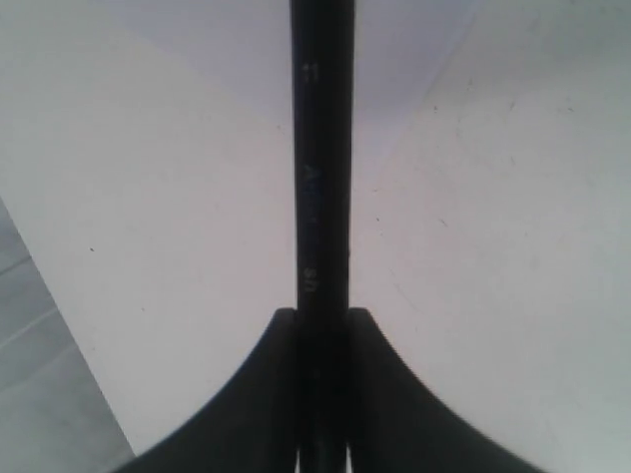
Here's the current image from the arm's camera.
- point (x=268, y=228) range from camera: 23.1 cm
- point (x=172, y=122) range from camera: 22.9 cm
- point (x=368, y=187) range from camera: 19.9 cm
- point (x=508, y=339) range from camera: 20.2 cm
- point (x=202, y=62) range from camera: 20.8 cm
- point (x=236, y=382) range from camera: 8.5 cm
